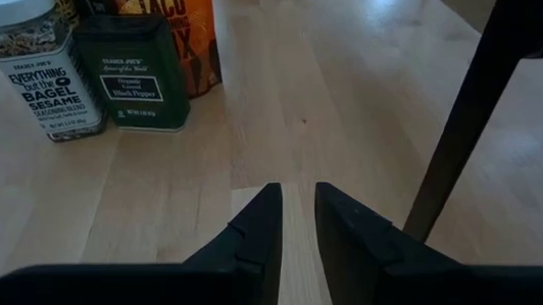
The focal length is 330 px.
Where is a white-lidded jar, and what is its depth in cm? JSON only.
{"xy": [30, 43], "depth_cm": 20.5}
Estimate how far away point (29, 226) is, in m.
0.21
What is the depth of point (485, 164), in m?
0.22
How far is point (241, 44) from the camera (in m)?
0.36
